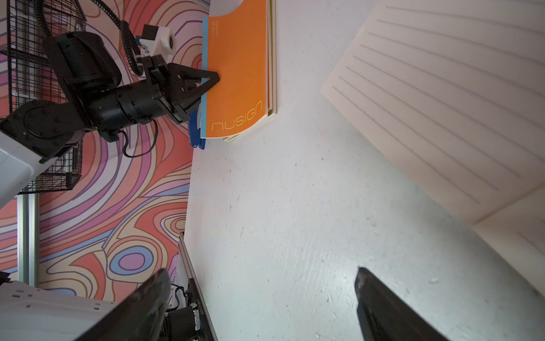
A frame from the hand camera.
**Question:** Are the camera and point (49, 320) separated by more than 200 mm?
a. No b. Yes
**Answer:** b. Yes

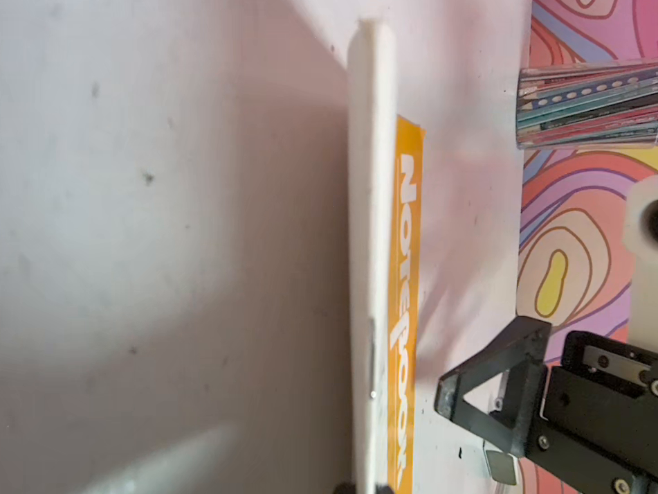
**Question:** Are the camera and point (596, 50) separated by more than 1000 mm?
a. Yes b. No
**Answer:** b. No

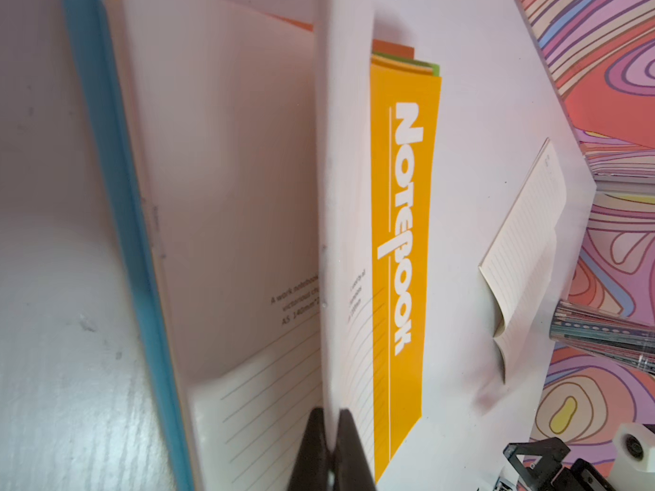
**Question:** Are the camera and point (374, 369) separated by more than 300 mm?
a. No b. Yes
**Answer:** a. No

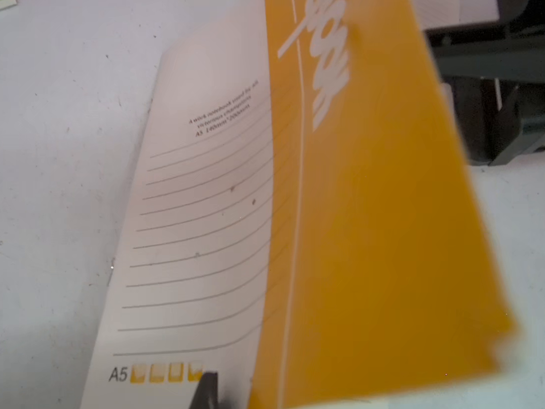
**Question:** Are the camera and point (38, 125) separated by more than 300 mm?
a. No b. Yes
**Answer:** a. No

